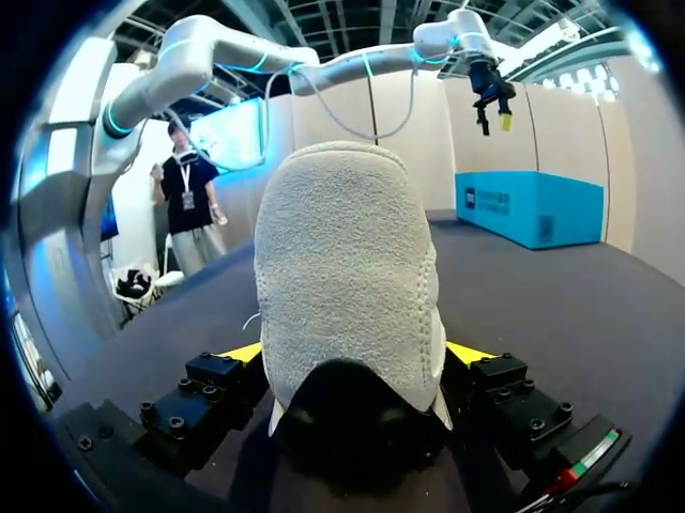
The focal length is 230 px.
1. Need the farther of the surface at x=239, y=249 and the surface at x=252, y=124 from the camera.
The surface at x=252, y=124
2. Would you say the surface at x=471, y=314 lies more than 30 cm from where the camera is?
No
3. What's nearer the camera in this picture, the surface at x=166, y=255 or the surface at x=468, y=184?
The surface at x=468, y=184
4. How far is the surface at x=171, y=211 from where the picture was taken?
112.4 cm
5. Give the 3D distance separating the surface at x=239, y=249 and the surface at x=194, y=206.
111.2 cm
6. What's the camera depth reading for the surface at x=194, y=206?
119.8 cm
